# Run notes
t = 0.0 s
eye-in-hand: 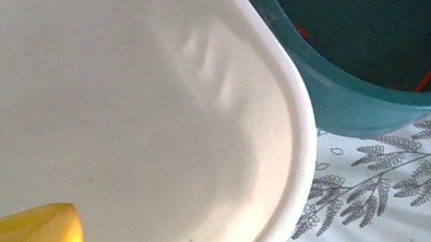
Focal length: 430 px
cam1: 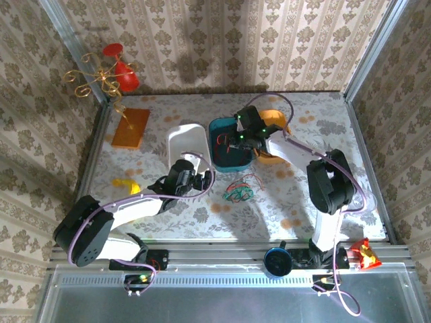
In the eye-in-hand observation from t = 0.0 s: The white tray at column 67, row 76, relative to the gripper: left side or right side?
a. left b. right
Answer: a
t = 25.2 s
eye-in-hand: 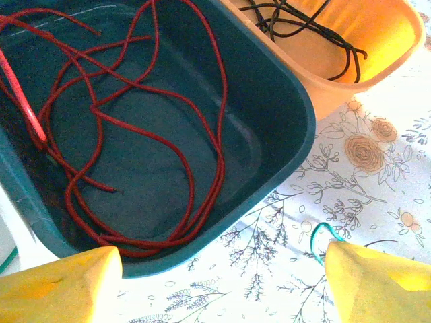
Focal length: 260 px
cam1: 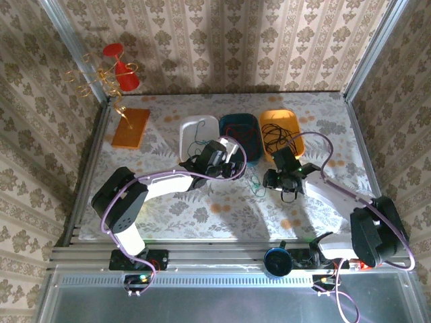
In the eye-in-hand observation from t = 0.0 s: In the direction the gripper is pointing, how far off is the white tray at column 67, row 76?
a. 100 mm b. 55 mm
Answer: a
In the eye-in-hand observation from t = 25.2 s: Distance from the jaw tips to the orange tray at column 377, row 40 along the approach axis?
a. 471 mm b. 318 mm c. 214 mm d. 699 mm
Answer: c
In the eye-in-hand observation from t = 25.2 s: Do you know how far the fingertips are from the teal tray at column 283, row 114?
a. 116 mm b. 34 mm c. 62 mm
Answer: a
